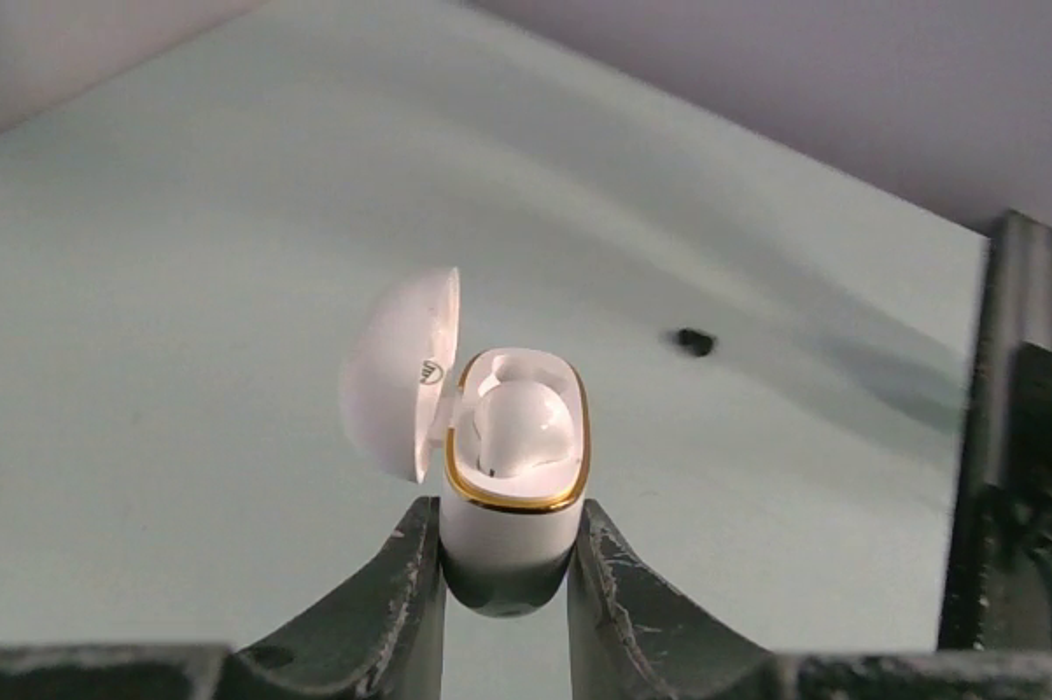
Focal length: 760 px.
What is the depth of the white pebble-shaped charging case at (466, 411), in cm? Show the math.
Actual size ≈ 5.1 cm
Opposite edges: (385, 291), (566, 559)
Apparent size = sqrt((566 - 385)^2 + (559 - 291)^2) = 323 px
Distance from the camera = focal length * actual size / apparent size = 760 * 5.1 / 323 = 12.0 cm
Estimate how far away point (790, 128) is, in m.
0.79
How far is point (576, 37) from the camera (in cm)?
82.3
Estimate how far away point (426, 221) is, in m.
0.57
